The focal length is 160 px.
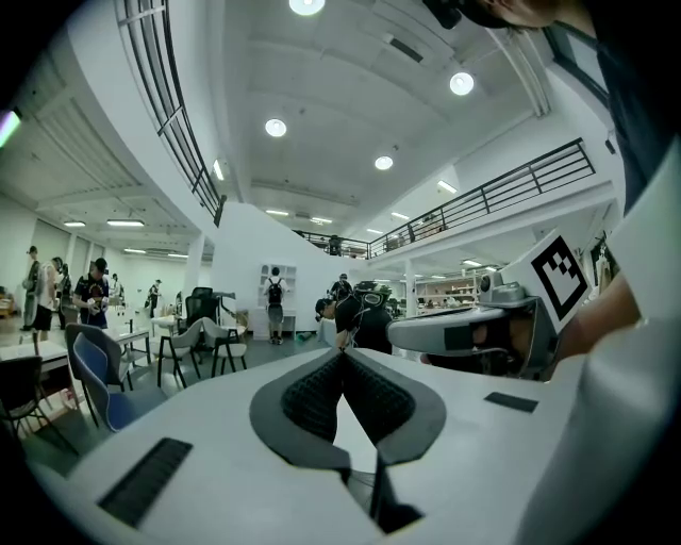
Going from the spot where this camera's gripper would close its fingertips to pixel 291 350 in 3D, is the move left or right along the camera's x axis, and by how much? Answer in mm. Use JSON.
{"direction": "left", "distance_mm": 1029}

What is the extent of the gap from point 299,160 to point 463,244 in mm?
6242

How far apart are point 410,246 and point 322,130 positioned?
4.804 metres

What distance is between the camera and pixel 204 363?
71.52 inches

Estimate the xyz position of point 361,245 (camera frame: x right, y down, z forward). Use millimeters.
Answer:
(1046, -1179, 8009)

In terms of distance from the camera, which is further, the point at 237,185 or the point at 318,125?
the point at 237,185

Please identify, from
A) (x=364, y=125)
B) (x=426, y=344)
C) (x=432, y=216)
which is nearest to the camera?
(x=426, y=344)

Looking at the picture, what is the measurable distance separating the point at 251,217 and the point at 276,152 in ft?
9.191

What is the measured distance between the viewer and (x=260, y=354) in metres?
2.605

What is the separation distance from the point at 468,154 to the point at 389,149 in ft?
8.572

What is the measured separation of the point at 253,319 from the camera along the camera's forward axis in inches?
141.68

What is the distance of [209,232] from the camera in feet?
10.999

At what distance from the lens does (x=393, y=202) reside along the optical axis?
7283mm

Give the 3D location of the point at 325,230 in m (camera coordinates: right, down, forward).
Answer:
(-0.985, -2.449, 10.094)

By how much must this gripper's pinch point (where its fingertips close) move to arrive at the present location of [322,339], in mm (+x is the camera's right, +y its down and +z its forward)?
(-283, 1051, 2284)

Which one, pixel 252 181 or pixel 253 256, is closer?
pixel 253 256

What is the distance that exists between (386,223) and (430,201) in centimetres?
289.8

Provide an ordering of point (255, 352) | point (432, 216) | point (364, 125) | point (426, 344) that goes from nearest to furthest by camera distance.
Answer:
point (426, 344), point (255, 352), point (364, 125), point (432, 216)

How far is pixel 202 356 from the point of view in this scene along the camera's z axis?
2.027 m

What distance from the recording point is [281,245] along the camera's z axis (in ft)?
15.060

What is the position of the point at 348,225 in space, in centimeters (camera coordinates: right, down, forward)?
(51.4, -281.0, 1014.0)

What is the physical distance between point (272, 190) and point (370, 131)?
5155 mm

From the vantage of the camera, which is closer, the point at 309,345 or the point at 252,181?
the point at 309,345

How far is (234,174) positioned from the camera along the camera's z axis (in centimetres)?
464.2

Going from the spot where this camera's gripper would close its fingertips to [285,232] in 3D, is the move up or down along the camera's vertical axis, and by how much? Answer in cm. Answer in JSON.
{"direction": "up", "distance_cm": 116.0}

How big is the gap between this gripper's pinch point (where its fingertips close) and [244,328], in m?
3.203

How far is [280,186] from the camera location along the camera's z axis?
688.4 centimetres
